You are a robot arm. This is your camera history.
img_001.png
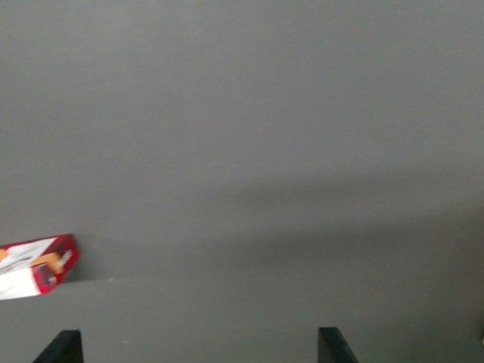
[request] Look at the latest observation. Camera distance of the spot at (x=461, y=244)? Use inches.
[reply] The camera is separated from the spot at (x=461, y=244) by 24.5 inches.
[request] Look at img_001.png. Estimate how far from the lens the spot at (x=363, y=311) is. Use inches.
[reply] The spot at (x=363, y=311) appears at a camera distance of 25.3 inches.
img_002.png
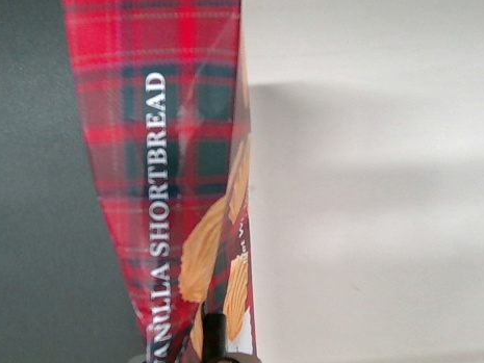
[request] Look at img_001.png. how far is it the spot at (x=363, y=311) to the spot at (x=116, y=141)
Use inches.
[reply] The Euclidean distance from the spot at (x=363, y=311) to the spot at (x=116, y=141) measures 18.2 inches.
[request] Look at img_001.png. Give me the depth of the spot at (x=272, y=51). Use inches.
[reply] The spot at (x=272, y=51) sits 21.3 inches from the camera.
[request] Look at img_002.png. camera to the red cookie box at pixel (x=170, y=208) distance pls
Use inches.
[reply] The red cookie box at pixel (x=170, y=208) has a depth from the camera of 3.5 inches.
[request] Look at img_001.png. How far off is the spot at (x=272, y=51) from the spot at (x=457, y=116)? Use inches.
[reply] Measured point to point, the spot at (x=457, y=116) and the spot at (x=272, y=51) are 10.8 inches apart.
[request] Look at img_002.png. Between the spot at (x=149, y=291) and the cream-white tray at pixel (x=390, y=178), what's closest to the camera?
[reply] Between the spot at (x=149, y=291) and the cream-white tray at pixel (x=390, y=178), the one closer to the camera is the spot at (x=149, y=291).
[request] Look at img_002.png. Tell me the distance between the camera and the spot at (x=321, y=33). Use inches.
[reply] The spot at (x=321, y=33) lies at roughly 10.3 inches from the camera.
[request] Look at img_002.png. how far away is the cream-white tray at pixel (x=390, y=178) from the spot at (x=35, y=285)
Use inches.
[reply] A straight line from the spot at (x=35, y=285) to the cream-white tray at pixel (x=390, y=178) would be 10.1 inches long.
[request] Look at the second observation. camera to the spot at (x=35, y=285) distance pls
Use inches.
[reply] The z-distance from the camera to the spot at (x=35, y=285) is 11.0 inches.
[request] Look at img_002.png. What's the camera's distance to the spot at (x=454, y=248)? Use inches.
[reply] The camera is separated from the spot at (x=454, y=248) by 10.9 inches.
